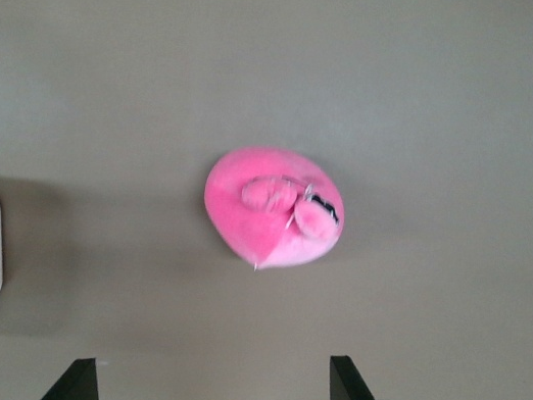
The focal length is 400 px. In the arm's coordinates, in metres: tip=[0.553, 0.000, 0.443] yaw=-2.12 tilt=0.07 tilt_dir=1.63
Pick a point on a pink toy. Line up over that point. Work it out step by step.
Pink toy: at (275, 208)
Where the gripper would land: (243, 229)
Error right in the picture ≈ 0.038 m
Error up in the picture ≈ 0.030 m
Picture right, in the arm's axes = (cos(yaw), sin(yaw)) = (cos(-2.12), sin(-2.12)) = (-0.522, -0.853)
Picture up, in the arm's axes = (-sin(yaw), cos(yaw)) = (0.853, -0.522)
Move = error right · picture right + error up · picture up = 0.038 · (-0.522, -0.853) + 0.030 · (0.853, -0.522) = (0.006, -0.048) m
New position = tip + move = (0.553, 0.000) + (0.006, -0.048) = (0.559, -0.048) m
Distance to move = √(0.006² + (-0.048)²) = 0.048 m
Lined up already (within 0.02 m)? 0.048 ≥ 0.02, so no
